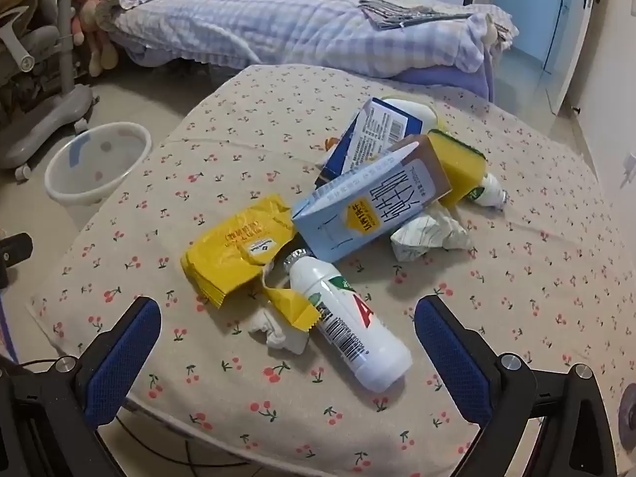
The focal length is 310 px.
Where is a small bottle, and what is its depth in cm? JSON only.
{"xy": [368, 347], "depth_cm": 16.7}
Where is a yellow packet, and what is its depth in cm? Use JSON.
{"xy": [231, 255], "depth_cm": 23.4}
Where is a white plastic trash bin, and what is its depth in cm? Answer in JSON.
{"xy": [86, 171], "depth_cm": 45.6}
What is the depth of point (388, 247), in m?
0.263
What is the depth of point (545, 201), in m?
0.317
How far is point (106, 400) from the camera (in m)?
0.061
